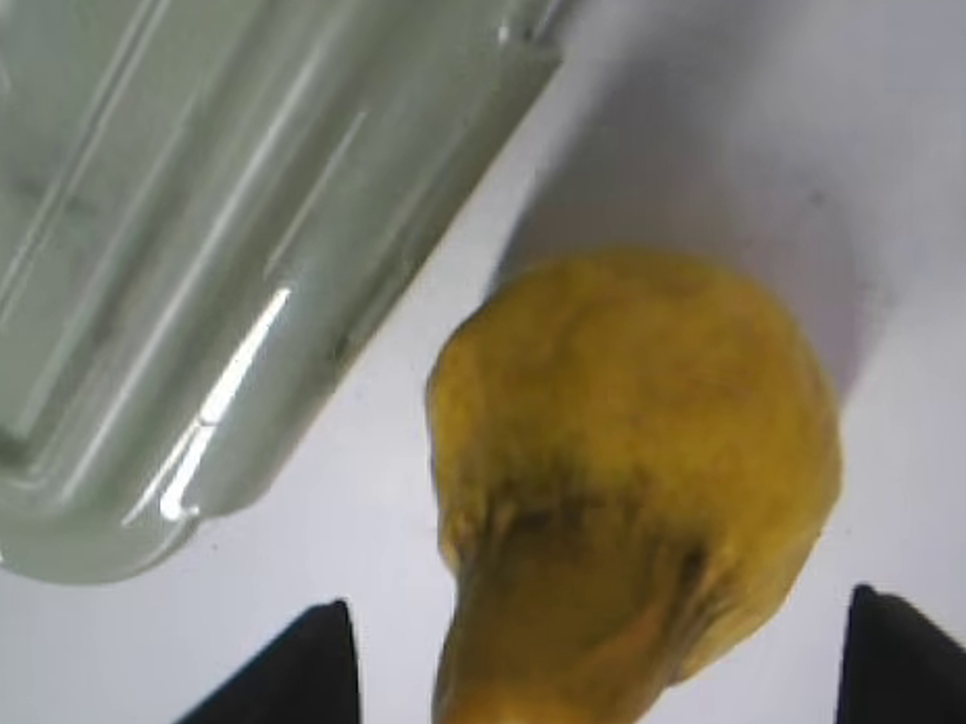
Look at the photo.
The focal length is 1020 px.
Input: How far in front of the end effector tip, along its axis, is the lunch box near 165,263?
a: 3 cm b: 2 cm
Output: a
Input: What horizontal-and-vertical displacement aligns the gripper with the lunch box near 165,263?
a: right: 6 cm, up: 4 cm b: right: 6 cm, down: 4 cm c: left: 6 cm, down: 4 cm d: left: 6 cm, up: 4 cm
Output: d
Input: In the hand cam, gripper up or down to aim squarely at the pear near 644,452?
a: down b: up
Output: b
Input: Work out how far the pear near 644,452 is from the camera's viewpoint.
a: 7 cm b: 14 cm c: 4 cm d: 25 cm
Output: b
